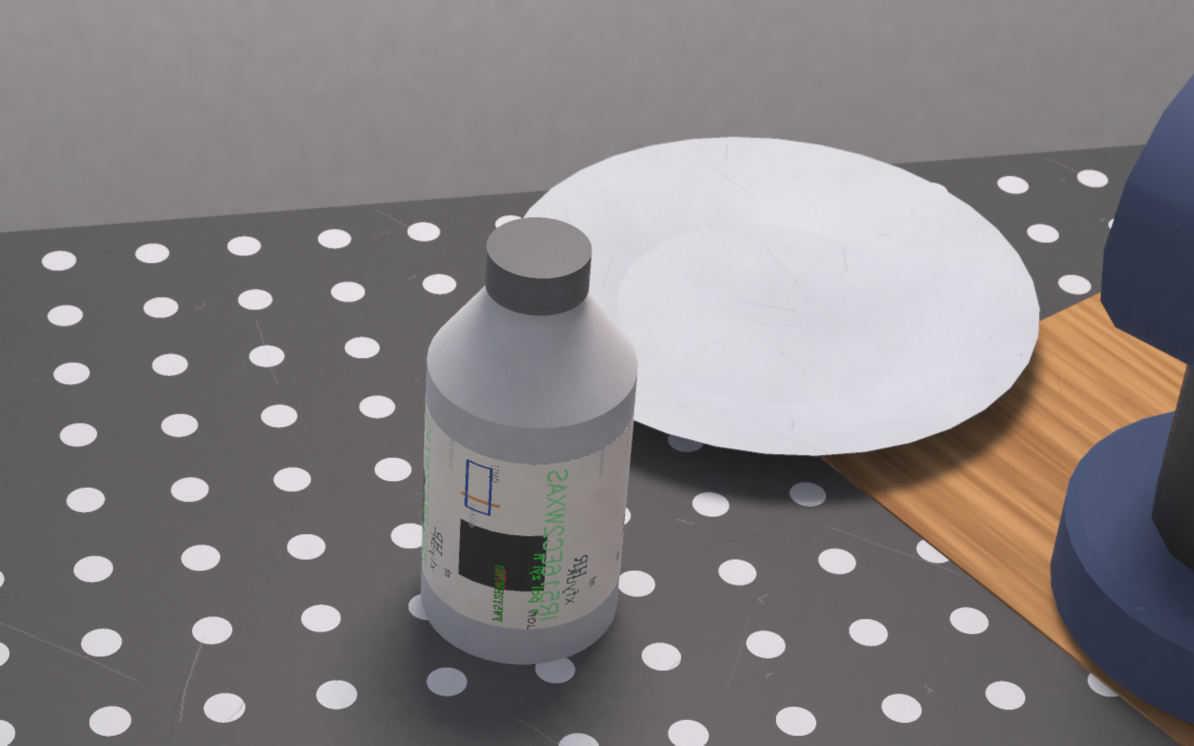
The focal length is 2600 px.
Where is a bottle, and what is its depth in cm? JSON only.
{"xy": [527, 454], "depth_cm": 74.3}
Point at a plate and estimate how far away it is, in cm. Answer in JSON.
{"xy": [798, 294], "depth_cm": 94.7}
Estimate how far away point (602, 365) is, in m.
0.745
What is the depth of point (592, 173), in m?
0.979
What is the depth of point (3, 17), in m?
1.226
